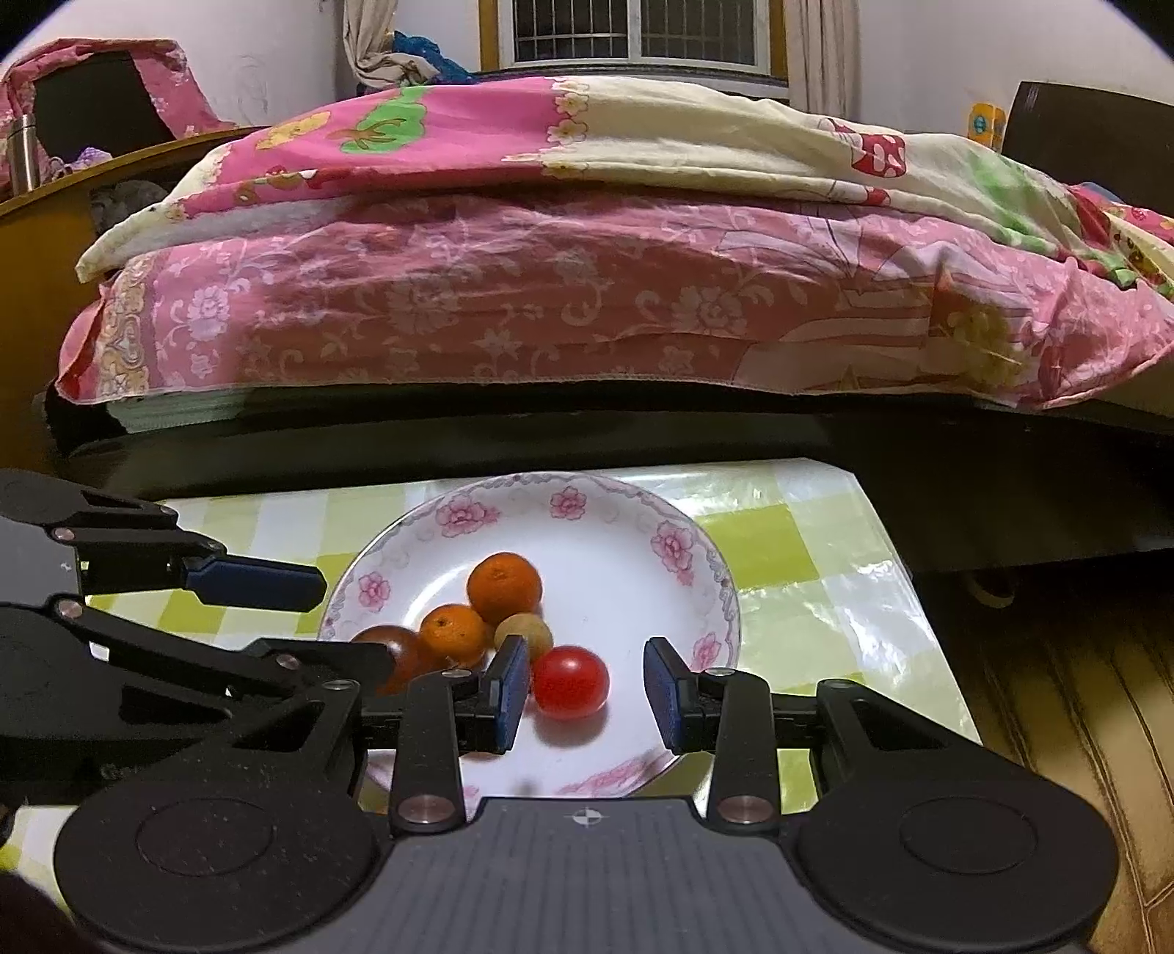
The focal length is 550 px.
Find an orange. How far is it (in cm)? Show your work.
Pixel: (503, 584)
Endpoints: (468, 600), (538, 574)
Size in pixels = √((538 - 468)² + (600 - 574)²) = 75 px
Physical size ≈ 3.3 cm
Depth = focal length × physical size / size in pixels = 550 × 3.3 / 75 = 24.2 cm
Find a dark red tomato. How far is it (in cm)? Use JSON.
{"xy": [572, 680], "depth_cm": 19.9}
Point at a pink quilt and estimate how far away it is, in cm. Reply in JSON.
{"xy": [523, 282], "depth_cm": 27.9}
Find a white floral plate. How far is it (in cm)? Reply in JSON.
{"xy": [629, 571], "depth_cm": 26.3}
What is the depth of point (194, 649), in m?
0.104
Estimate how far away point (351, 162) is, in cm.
28.4
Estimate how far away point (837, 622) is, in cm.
23.9
